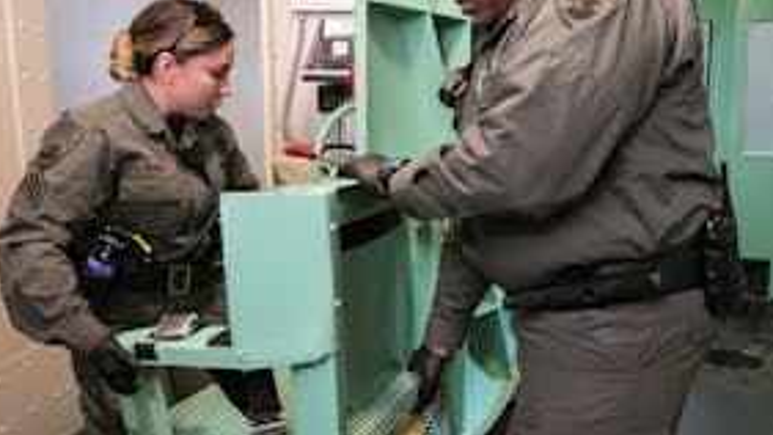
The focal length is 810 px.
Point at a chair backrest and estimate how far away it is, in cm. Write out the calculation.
Pixel: (320, 282)
Edges: (237, 194), (400, 370)
Apparent size = √((400 - 237)² + (370 - 194)²) = 240 px
True size ≈ 48.3 cm
Depth = focal length · true size / apparent size = 810 · 48.3 / 240 = 163.0 cm
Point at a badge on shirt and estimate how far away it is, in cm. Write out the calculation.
Pixel: (50, 155)
Edges: (26, 199), (70, 119)
Apparent size = √((70 - 26)² + (199 - 119)²) = 91 px
True size ≈ 21.0 cm
Depth = focal length · true size / apparent size = 810 · 21.0 / 91 = 186.9 cm
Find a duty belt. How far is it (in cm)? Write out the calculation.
Pixel: (614, 282)
Edges: (504, 304), (700, 265)
Apparent size = √((700 - 504)² + (304 - 265)²) = 200 px
True size ≈ 38.7 cm
Depth = focal length · true size / apparent size = 810 · 38.7 / 200 = 156.7 cm
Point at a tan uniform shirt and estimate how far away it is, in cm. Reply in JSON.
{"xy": [570, 130], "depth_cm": 140.5}
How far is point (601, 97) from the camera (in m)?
1.404
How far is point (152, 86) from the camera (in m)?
2.029
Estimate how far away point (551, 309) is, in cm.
162.6
